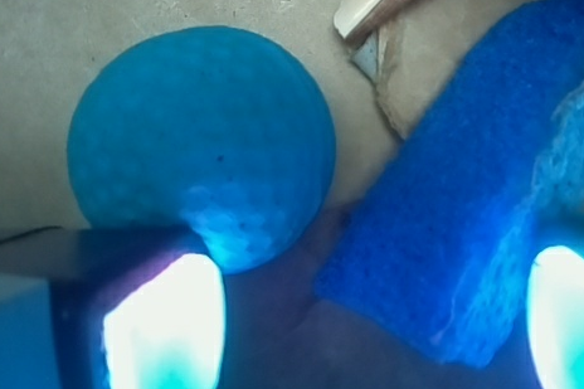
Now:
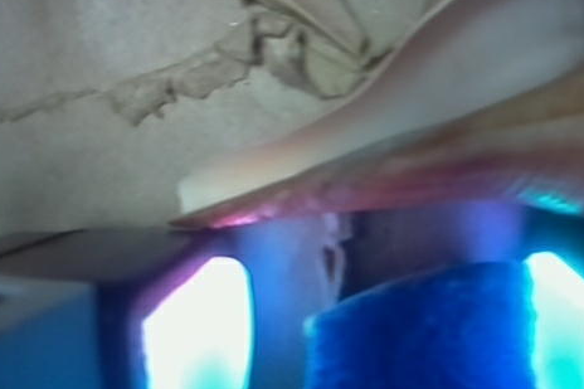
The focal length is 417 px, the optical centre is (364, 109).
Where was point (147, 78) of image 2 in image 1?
out of view
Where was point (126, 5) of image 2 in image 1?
out of view
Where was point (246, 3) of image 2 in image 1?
out of view
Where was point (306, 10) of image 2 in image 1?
out of view
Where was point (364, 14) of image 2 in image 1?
out of view
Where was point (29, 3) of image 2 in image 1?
out of view
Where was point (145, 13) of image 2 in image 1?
out of view
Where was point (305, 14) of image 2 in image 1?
out of view
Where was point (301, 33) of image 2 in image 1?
out of view
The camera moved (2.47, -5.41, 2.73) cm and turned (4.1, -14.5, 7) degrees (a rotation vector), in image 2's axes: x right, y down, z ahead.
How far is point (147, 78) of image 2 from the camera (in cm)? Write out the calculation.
Match in image 1: out of view, so can't triangulate
Depth ≈ 6.5 cm
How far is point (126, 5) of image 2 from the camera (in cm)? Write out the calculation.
Match in image 1: out of view, so can't triangulate
Depth ≈ 6.5 cm
